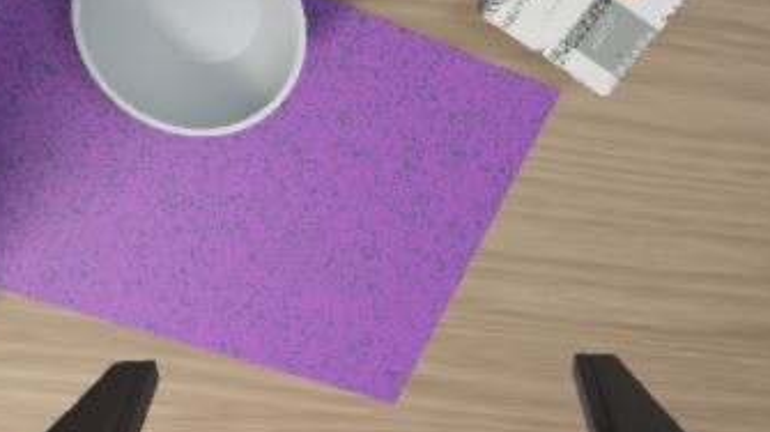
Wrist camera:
Question: How far apart sideways are the gripper tips and the bowl located at (189, 21), and in what direction?
Answer: 8.5 centimetres to the left

Question: How far does point (483, 348) sit to either side of the jaws?
Answer: 5.3 centimetres to the right

Question: How far must the fingertips go to be at point (265, 31)?
Answer: Approx. 24.8 centimetres

Question: After going 10 centimetres forward, am I still short of the bowl located at (189, 21)? True or false?
Answer: True

